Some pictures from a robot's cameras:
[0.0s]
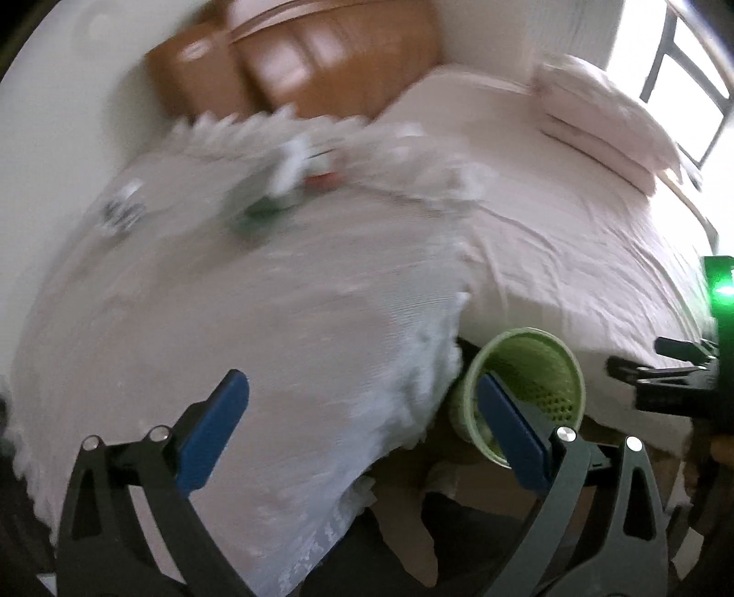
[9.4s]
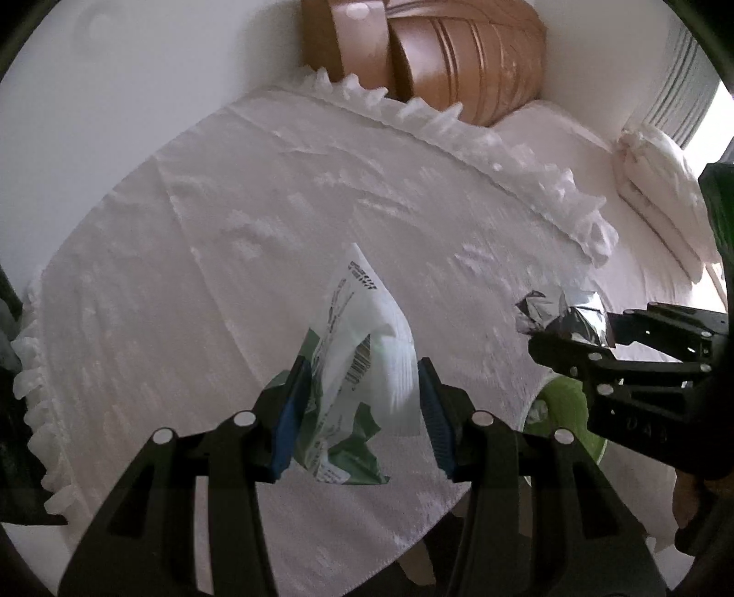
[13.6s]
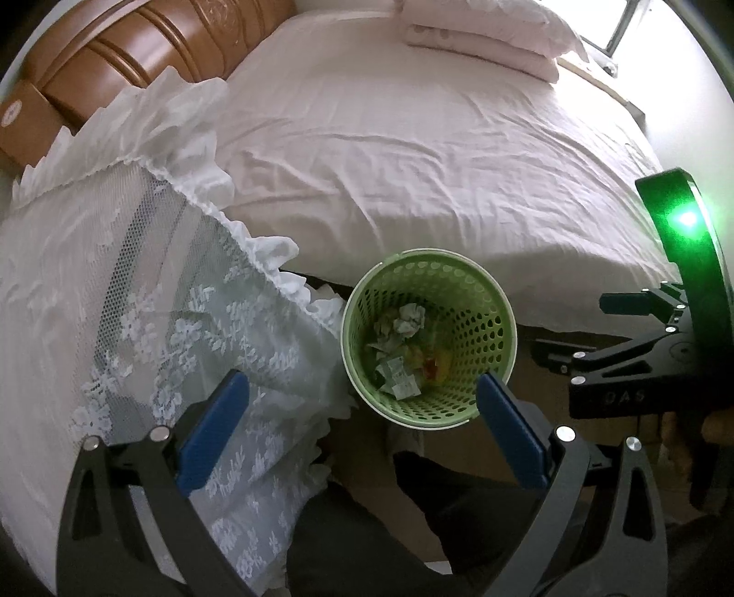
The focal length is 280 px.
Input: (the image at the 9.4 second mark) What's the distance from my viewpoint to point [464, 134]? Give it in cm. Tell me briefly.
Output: About 30.1 centimeters from the camera.
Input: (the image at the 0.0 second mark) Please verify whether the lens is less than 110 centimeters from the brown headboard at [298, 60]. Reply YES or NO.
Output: YES
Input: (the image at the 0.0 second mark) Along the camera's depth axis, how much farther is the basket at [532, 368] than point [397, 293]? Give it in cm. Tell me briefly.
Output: 35.3 centimeters more distance.
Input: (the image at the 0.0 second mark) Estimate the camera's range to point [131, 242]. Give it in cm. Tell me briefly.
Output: 26.5 centimeters, roughly.
